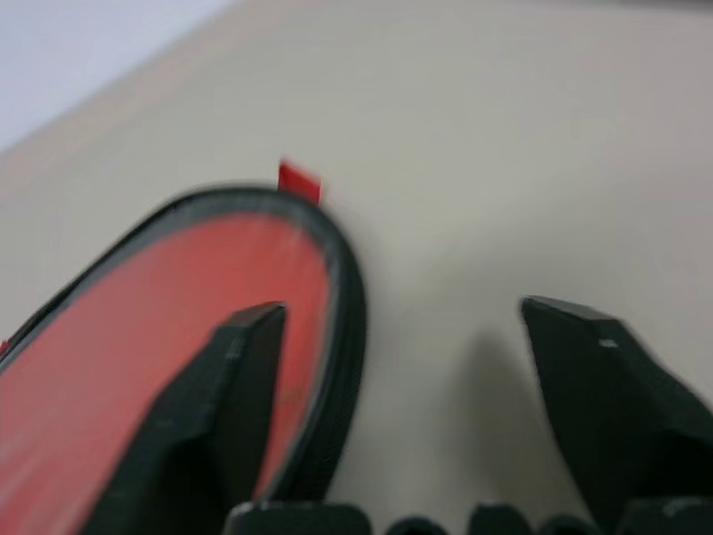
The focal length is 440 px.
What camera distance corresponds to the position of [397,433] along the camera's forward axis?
11.4 cm

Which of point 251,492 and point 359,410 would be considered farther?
point 359,410

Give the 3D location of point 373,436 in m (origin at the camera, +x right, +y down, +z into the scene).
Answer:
(0.006, 0.045, 0.117)

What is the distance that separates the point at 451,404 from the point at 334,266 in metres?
0.058

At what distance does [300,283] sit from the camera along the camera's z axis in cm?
14.5

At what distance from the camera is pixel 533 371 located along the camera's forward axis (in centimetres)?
10.6

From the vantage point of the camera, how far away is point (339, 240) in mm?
161

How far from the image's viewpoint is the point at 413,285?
0.144m

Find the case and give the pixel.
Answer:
[167,323]

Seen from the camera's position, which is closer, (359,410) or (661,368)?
(661,368)

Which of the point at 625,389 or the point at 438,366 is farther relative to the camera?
the point at 438,366

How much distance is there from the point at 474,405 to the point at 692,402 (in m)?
0.052

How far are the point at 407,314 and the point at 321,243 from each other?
0.042 metres

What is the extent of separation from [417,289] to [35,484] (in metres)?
0.148

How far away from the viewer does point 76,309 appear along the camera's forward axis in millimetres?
216

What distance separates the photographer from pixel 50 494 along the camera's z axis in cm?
14.4

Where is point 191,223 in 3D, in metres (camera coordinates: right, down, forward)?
(-0.077, -0.021, 0.212)

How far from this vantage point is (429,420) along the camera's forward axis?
4.43 inches
